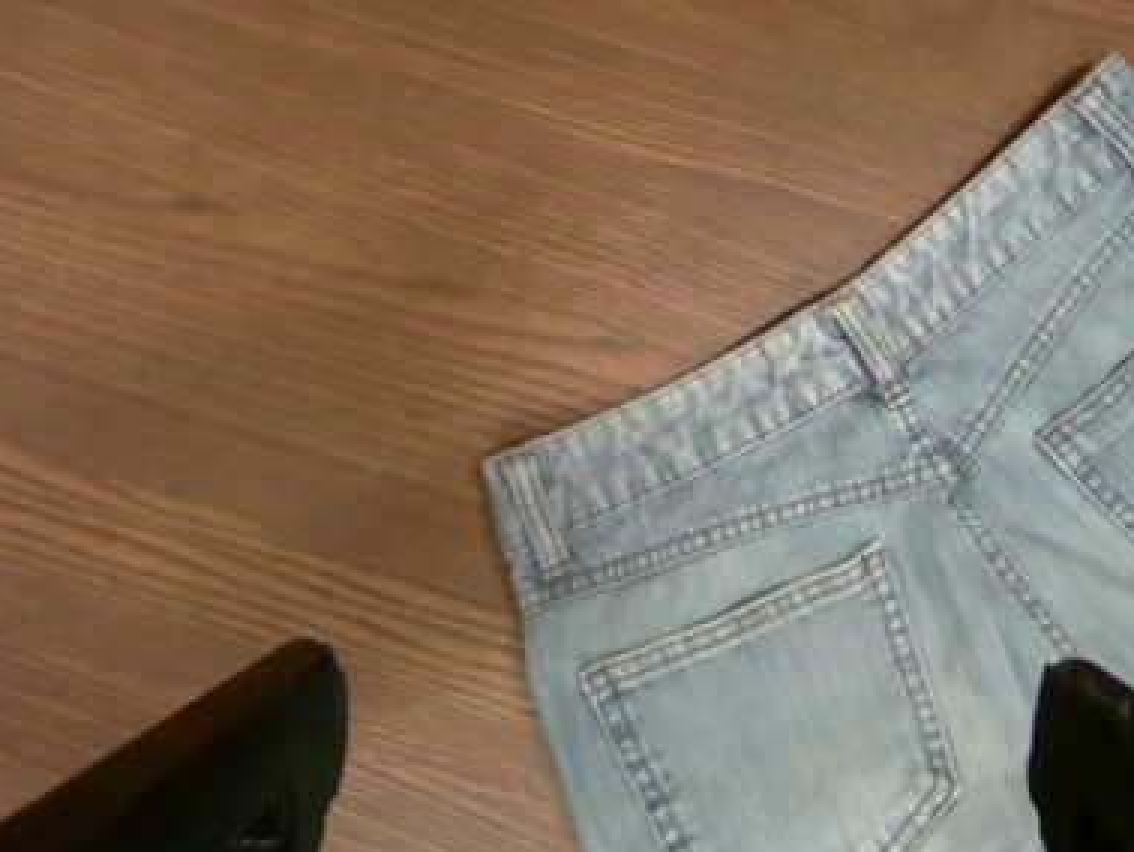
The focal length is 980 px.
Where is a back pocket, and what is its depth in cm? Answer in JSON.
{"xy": [769, 721], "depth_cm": 40.2}
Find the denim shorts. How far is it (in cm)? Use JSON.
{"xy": [1129, 442], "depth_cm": 43.1}
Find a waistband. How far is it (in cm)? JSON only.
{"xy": [589, 469], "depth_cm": 40.8}
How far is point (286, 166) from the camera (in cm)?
41.2
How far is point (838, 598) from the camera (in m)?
0.411
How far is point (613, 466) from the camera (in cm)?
40.9
